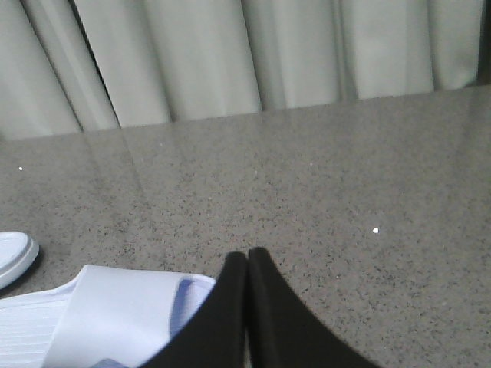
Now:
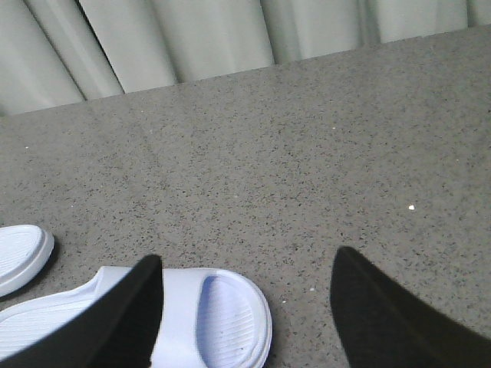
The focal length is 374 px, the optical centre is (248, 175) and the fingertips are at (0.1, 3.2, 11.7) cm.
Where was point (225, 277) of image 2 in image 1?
[201, 281]
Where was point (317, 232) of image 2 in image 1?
[290, 249]
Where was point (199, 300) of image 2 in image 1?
[174, 298]
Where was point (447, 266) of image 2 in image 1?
[404, 280]
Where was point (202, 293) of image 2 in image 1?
[177, 293]
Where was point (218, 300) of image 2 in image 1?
[193, 302]
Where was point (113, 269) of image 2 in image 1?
[96, 268]
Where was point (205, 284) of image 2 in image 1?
[182, 287]
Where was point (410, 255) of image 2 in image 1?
[371, 270]
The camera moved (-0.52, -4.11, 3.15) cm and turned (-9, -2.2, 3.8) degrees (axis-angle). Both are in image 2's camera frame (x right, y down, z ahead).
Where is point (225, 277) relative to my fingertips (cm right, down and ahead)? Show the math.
In image 1: (201, 281)
Lens distortion: small
With the camera's turn undone = (201, 281) rotated by (9, 2.2, -3.8) degrees = (222, 222)
Shift in y = 222 − 277 = -55 px
Pixels from centre = 222 − 175 = 47 px
Depth = (focal length × move down − pixels from centre × move ahead) ÷ shift = (374 × (-4.11) − 47 × 3.15) ÷ (-55) = (-1537.14 − 148.05) ÷ (-55) = -1685.19 ÷ (-55) = 30.6 cm
Right of the camera = (x − centre x) × depth ÷ focal length = (225 − 248) × 30.6 ÷ 374 = -1.9 cm
Down from the camera = (y − centre y) × depth ÷ focal length = (277 − 175) × 30.6 ÷ 374 = 8.3 cm
From the fingertips = (right, down, depth) − fingertips = (-1.9, 8.3, 30.6) − (0.1, 3.2, 11.7) = (-2.0, 5.1, 18.9) cm
Between the fingers? no
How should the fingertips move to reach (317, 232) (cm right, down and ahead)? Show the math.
In image 1: (290, 249)
Lens distortion: small
With the camera's turn undone = (290, 249) rotated by (9, 2.2, -3.8) degrees = (307, 186)
Shift in y = 186 − 232 = -46 px
Pixels from centre = 186 − 175 = 11 px
Depth = (focal length × move down − pixels from centre × move ahead) ÷ shift = (374 × (-4.11) − 11 × 3.15) ÷ (-46) = (-1537.14 − 34.65) ÷ (-46) = -1571.79 ÷ (-46) = 34.2 cm
Right of the camera = (x − centre x) × depth ÷ focal length = (317 − 248) × 34.2 ÷ 374 = 6.3 cm
Down from the camera = (y − centre y) × depth ÷ focal length = (232 − 175) × 34.2 ÷ 374 = 5.2 cm
From the fingertips = (right, down, depth) − fingertips = (6.3, 5.2, 34.2) − (0.1, 3.2, 11.7) = (6.2, 2.0, 22.5) cm
Between the fingers? no
